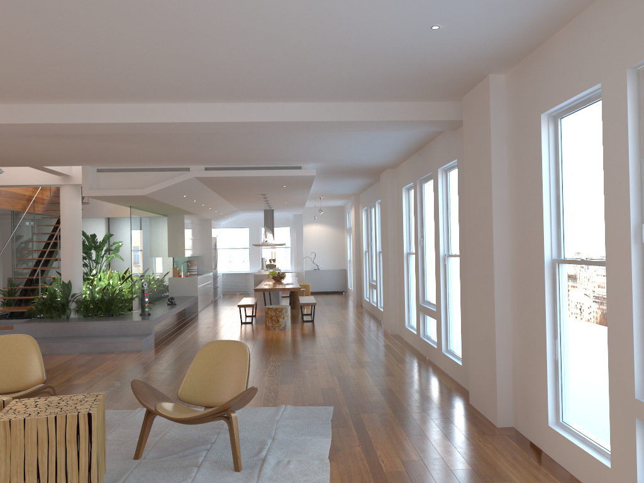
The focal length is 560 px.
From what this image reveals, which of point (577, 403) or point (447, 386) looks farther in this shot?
point (447, 386)

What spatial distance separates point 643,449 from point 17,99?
17.3 ft

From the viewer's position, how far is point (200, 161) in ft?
26.2

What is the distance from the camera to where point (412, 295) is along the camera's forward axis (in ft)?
27.4

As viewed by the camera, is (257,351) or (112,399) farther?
(257,351)

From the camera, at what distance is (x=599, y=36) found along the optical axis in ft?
10.1

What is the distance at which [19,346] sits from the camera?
16.1 feet

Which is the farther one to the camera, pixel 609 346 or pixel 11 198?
pixel 11 198

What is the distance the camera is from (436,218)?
21.6ft

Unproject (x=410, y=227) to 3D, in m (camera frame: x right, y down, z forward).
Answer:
(1.35, -0.22, 8.49)

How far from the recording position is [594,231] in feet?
11.1

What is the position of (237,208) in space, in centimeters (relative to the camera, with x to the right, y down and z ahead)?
(-226, -88, 1489)

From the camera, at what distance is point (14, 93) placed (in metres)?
4.68

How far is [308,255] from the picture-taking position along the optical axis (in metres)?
17.7

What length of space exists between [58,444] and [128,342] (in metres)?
5.04

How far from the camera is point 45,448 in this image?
3176mm

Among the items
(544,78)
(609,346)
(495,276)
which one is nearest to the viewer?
(609,346)

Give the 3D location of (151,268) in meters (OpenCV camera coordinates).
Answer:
(-3.50, 0.55, 11.48)

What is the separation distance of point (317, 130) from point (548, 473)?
3628 mm

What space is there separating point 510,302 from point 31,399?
3.50m

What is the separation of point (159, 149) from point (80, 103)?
193cm

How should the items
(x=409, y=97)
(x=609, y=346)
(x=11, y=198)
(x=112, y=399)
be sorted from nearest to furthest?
1. (x=609, y=346)
2. (x=409, y=97)
3. (x=112, y=399)
4. (x=11, y=198)

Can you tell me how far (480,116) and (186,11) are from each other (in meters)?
2.60
